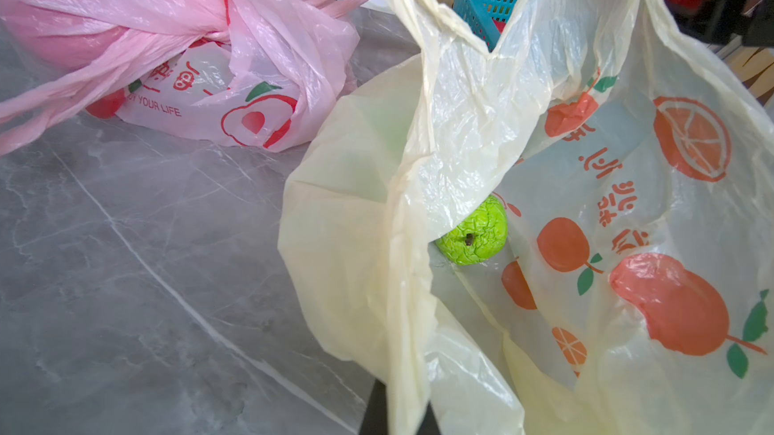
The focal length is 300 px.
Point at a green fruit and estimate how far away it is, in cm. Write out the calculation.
Pixel: (476, 238)
Edge pixels: (451, 260), (505, 214)
Apparent size = √((505 − 451)² + (260 − 214)²) = 71 px
True size ≈ 5.6 cm
Distance from the camera = focal length × true size ÷ apparent size = 300 × 5.6 ÷ 71 = 23.7 cm
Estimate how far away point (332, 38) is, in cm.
26.0
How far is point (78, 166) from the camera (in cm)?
23.0
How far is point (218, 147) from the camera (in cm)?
27.0
